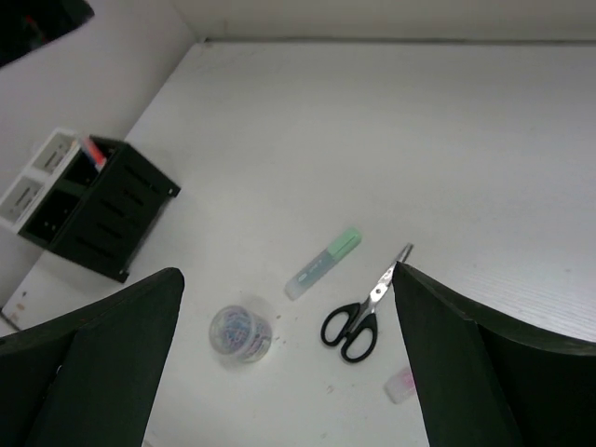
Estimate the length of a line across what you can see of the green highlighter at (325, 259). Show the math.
Actual size ≈ 12.0 cm
Edge pixels: (287, 294), (357, 232)
Size in the image = √((357 − 287)² + (294 − 232)²) = 94 px
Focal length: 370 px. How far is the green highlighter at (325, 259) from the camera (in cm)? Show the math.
Depth = focal length × actual size ÷ size in the image = 370 × 12.0 ÷ 94 = 47.2 cm
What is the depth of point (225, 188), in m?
0.606
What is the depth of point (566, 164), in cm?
42.2
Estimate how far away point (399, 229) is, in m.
0.461
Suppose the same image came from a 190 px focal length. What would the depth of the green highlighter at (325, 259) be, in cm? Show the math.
Depth = focal length × actual size ÷ size in the image = 190 × 12.0 ÷ 94 = 24.3 cm
